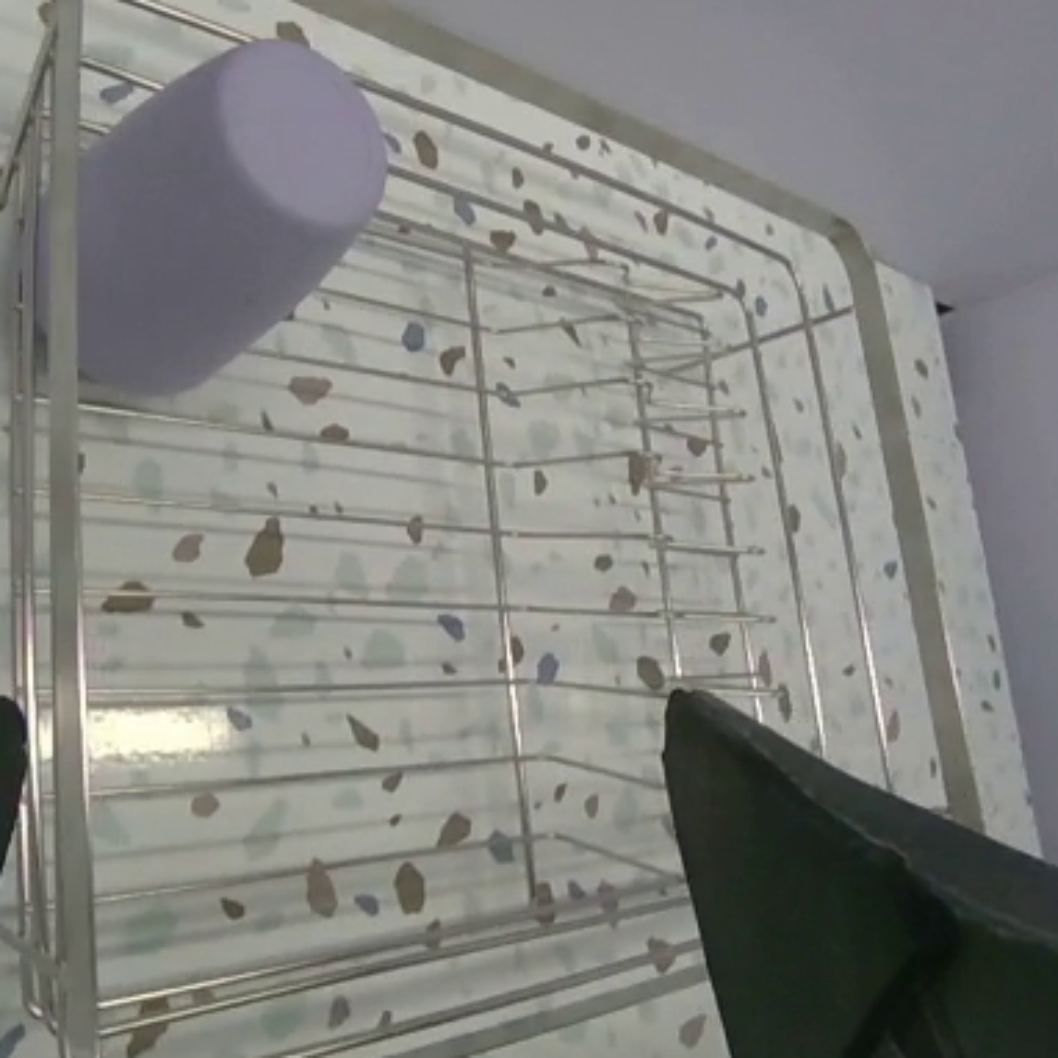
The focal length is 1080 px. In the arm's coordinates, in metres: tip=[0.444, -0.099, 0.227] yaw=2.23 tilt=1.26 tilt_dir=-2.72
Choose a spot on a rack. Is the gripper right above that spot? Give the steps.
Rack: pixel (366, 605)
Where the gripper would land: (58, 779)
Offset right in the picture ~ 0.156 m
Offset up in the picture ~ 0.088 m
Picture right, in the arm's axes = (cos(yaw), sin(yaw)) = (cos(2.23), sin(2.23)) = (-0.612, 0.790)
Picture up, in the arm's axes = (-sin(yaw), cos(yaw)) = (-0.790, -0.612)
Move = offset right * picture right + offset up * picture up = 0.156 * (-0.612, 0.790) + 0.088 * (-0.790, -0.612) = (-0.165, 0.069) m
Goal = tip + move = (0.444, -0.099) + (-0.165, 0.069) = (0.279, -0.030) m
Length of the move = sqrt((-0.165)**2 + 0.069**2) = 0.179 m
Lined up (within 0.02 m)? 0.179 >= 0.02, so no
